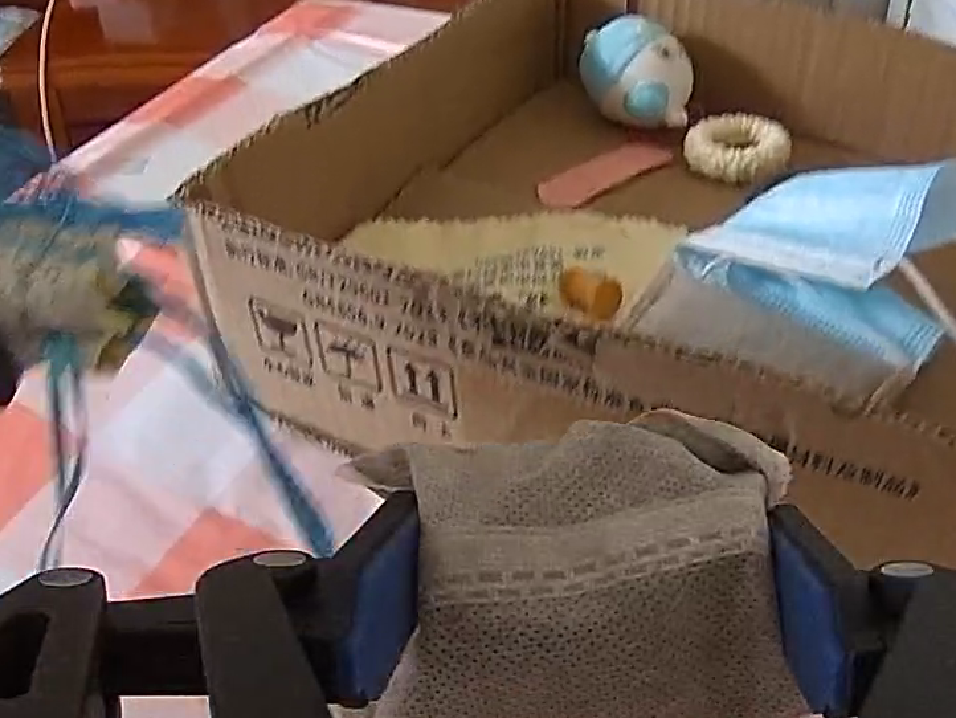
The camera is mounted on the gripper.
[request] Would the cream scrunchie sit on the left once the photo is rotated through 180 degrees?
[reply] yes
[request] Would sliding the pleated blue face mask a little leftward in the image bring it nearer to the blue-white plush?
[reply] yes
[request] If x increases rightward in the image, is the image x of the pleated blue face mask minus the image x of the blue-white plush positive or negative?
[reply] positive
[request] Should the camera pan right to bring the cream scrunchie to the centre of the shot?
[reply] yes
